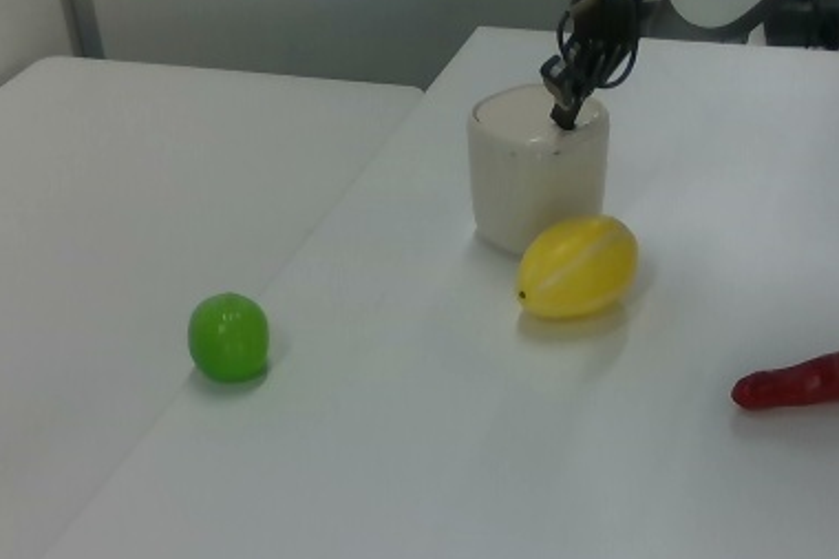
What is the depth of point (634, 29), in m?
1.208
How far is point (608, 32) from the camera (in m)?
1.207
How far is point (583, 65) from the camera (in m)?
1.249
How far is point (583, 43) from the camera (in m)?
1.225
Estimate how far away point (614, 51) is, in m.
1.263
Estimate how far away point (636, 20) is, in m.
1.200
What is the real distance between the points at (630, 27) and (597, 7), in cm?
3.5
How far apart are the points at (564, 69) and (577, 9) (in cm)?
5.4
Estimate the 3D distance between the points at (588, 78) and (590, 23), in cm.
7.1
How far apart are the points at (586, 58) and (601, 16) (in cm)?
5.1
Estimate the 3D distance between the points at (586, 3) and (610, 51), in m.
0.077
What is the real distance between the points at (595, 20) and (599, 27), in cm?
0.7
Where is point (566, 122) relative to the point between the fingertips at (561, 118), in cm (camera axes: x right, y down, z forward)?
0.3, 0.6, -1.0
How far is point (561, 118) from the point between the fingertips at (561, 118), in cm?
1.9
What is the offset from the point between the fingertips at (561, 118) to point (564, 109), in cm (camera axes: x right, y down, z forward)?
-0.1, -0.3, -2.6
